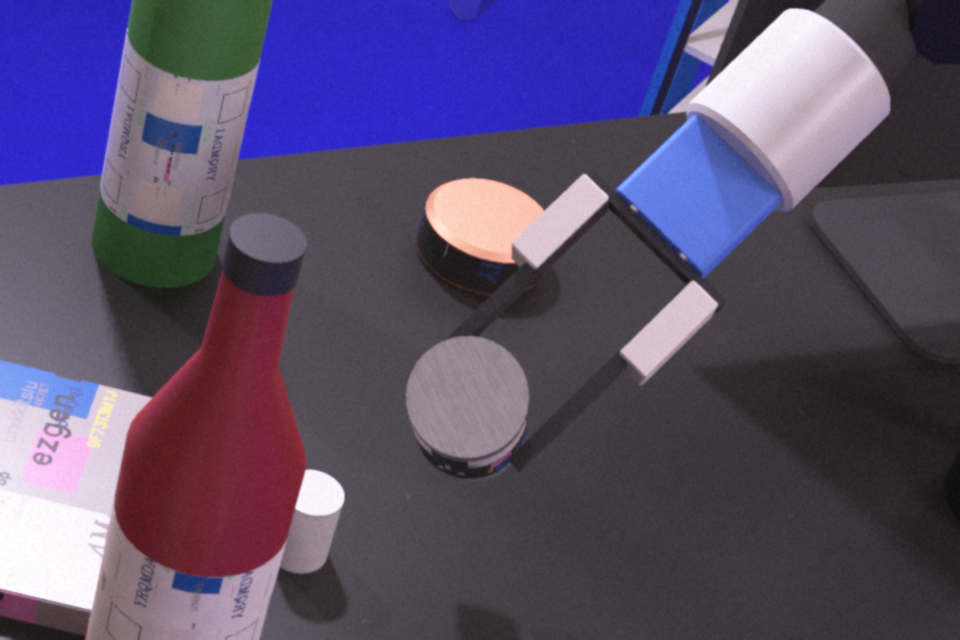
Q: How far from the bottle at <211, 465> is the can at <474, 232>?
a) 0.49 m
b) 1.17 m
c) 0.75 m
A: a) 0.49 m
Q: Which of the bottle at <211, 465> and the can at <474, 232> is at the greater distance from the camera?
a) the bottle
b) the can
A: b) the can
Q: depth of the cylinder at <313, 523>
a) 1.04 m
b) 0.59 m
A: a) 1.04 m
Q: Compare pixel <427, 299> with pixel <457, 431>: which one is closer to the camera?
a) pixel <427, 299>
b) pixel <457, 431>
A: b) pixel <457, 431>
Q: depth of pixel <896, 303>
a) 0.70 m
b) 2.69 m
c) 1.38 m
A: c) 1.38 m
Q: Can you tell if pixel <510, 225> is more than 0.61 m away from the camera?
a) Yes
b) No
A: a) Yes
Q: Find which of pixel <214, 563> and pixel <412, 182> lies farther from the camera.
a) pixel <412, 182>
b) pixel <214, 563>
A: a) pixel <412, 182>
